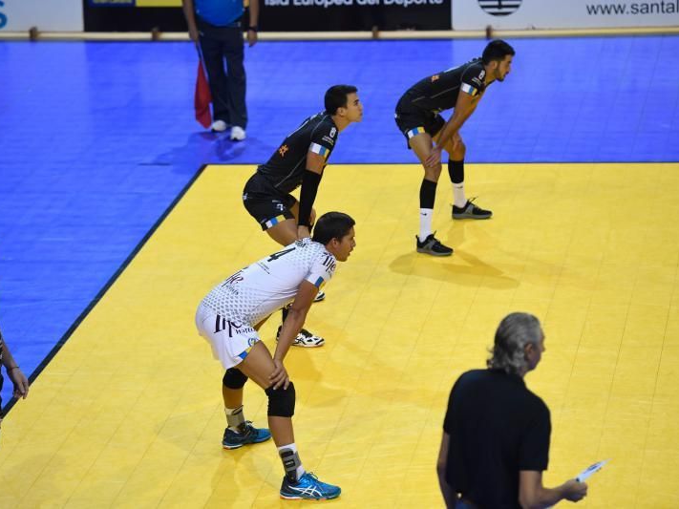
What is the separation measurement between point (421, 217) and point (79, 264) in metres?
3.03

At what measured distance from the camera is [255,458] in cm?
1359

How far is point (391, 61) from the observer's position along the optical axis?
2983cm

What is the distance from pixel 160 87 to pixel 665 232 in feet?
37.2

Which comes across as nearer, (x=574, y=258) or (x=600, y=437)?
(x=600, y=437)

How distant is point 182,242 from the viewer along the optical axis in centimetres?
1972

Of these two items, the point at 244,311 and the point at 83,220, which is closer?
the point at 244,311

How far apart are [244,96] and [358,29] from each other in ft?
24.7

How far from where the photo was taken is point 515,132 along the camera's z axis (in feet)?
80.7

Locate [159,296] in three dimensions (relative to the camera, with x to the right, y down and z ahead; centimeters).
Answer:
(-145, 34, 1782)

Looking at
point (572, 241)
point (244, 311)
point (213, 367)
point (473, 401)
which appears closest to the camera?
point (473, 401)

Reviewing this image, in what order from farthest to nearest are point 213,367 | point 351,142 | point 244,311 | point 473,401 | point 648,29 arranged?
point 648,29, point 351,142, point 213,367, point 244,311, point 473,401

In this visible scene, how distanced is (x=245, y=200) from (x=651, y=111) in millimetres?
9775

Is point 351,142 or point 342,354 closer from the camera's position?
point 342,354

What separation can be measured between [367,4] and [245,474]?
63.2ft

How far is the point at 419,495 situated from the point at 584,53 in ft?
58.0

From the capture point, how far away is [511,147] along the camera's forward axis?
77.7 ft

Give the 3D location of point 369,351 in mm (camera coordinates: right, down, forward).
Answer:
(214, 705, 15952)

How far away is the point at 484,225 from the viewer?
65.3 feet

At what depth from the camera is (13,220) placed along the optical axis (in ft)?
69.6

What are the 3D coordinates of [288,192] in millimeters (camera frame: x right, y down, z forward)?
(-385, -472, 16761)

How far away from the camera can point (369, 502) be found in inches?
497

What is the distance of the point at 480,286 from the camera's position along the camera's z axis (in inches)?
696
